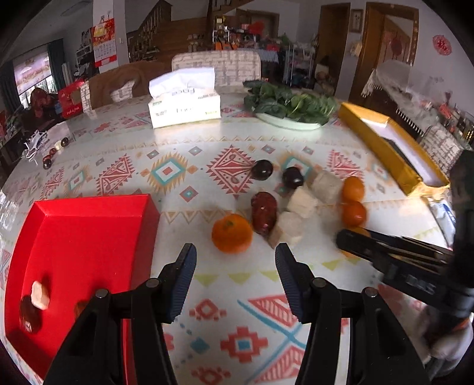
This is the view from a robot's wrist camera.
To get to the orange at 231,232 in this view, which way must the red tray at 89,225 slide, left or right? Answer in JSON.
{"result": "right"}
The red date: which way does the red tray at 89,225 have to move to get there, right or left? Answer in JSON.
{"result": "right"}
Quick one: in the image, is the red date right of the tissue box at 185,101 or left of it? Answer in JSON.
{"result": "right"}
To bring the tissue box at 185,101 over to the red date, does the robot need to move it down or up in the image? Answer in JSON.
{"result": "down"}
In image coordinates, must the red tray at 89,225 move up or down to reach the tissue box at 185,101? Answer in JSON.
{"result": "up"}
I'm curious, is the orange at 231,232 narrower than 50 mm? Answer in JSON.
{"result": true}
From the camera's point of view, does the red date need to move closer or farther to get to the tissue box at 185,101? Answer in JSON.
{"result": "farther"}
